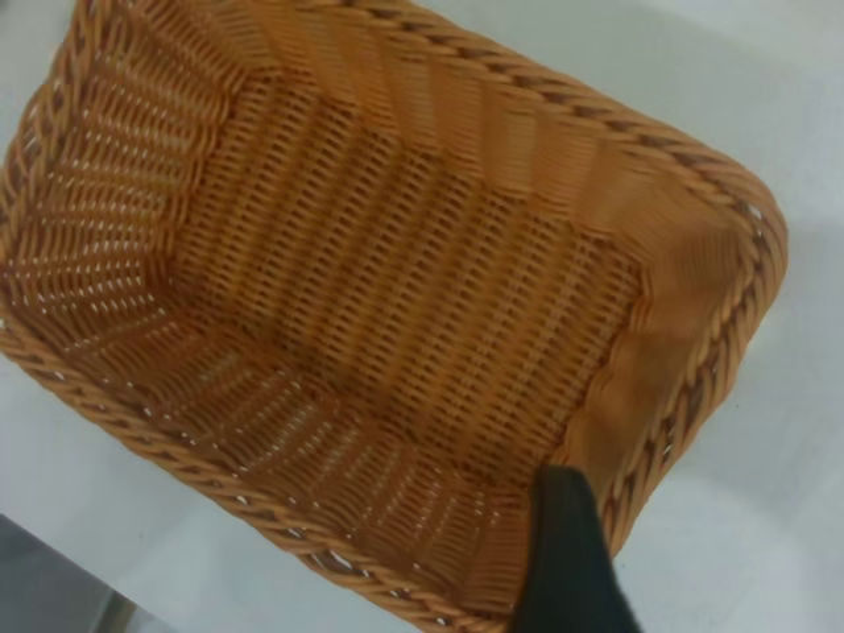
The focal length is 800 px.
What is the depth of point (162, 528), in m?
0.43
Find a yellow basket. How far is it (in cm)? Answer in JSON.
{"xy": [396, 292], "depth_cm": 38.1}
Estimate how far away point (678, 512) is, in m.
0.36
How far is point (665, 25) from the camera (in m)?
0.35
